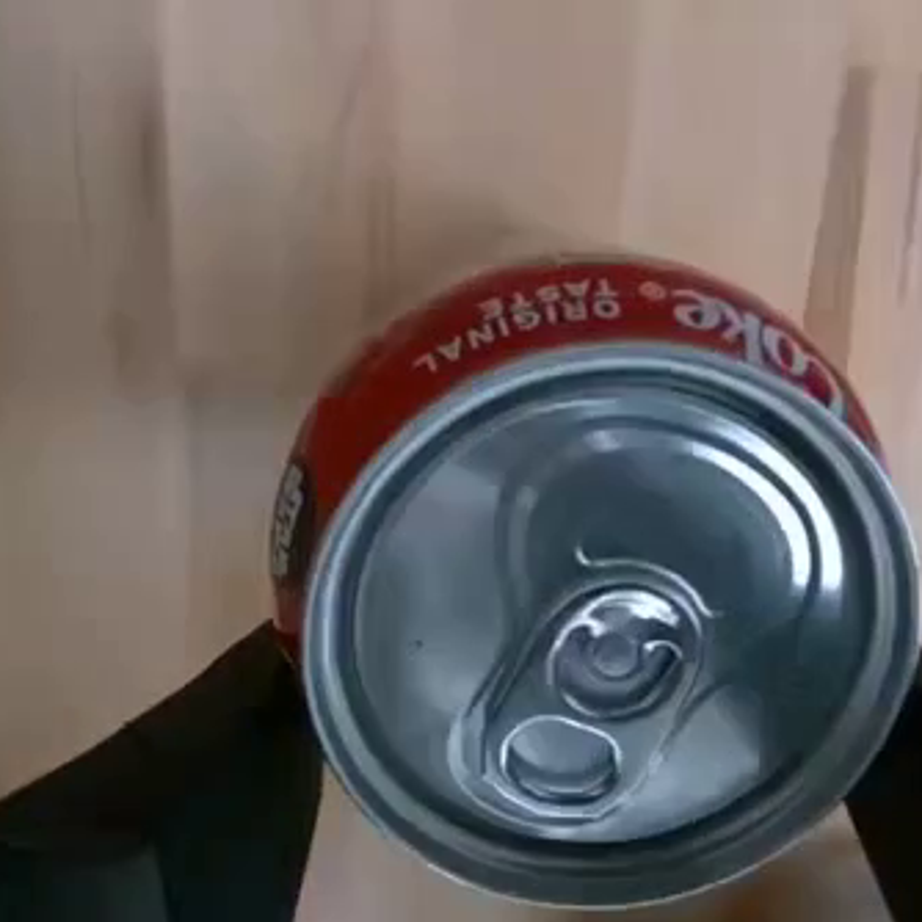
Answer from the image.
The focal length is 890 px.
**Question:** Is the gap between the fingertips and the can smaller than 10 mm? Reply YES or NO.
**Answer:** NO.

